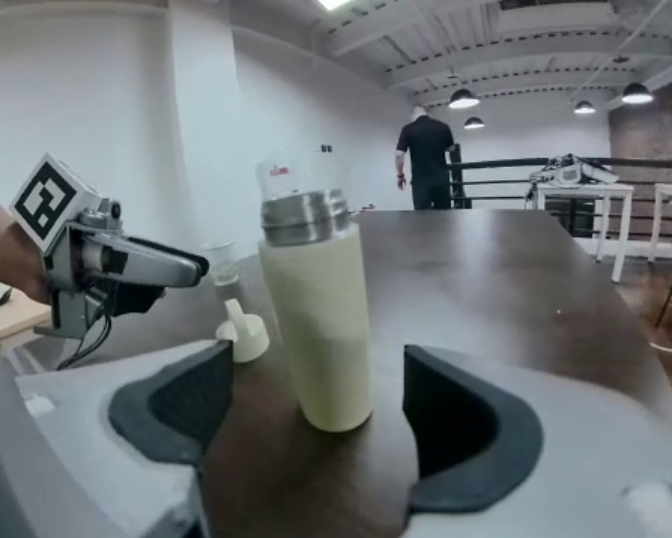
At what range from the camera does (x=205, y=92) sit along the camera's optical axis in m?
1.155

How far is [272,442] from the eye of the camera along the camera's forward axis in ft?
0.492

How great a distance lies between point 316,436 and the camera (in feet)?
0.510

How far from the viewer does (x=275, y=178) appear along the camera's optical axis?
6.017 feet

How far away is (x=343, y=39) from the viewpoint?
2.049 meters

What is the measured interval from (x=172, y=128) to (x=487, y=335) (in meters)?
1.938

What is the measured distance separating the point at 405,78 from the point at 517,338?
4863 mm

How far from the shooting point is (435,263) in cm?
43.6

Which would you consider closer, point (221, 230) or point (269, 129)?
point (221, 230)

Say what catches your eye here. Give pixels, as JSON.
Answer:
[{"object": "bottle", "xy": [322, 307]}]

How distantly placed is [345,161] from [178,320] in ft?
9.853

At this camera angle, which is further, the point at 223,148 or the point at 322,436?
the point at 223,148

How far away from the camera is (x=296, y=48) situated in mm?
1846

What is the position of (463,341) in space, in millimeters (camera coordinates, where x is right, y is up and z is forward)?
(138, -81, 231)

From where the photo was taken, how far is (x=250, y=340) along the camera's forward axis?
0.221 metres

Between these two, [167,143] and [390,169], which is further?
[390,169]

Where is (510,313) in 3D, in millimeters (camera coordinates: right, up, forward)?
(221, -61, 255)

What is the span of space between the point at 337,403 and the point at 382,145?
419.2cm
